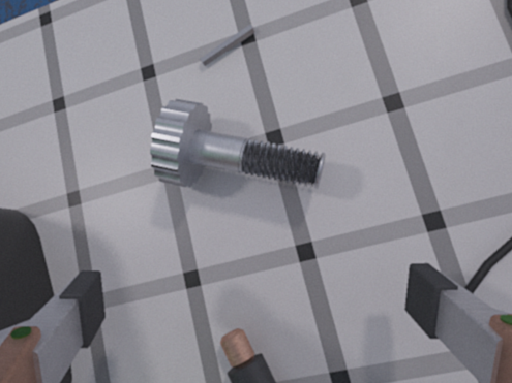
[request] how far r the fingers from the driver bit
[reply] 0.122 m.
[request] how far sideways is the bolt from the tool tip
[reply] 0.012 m left.
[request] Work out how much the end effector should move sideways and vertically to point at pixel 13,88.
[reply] 0.134 m left; 0.073 m up.
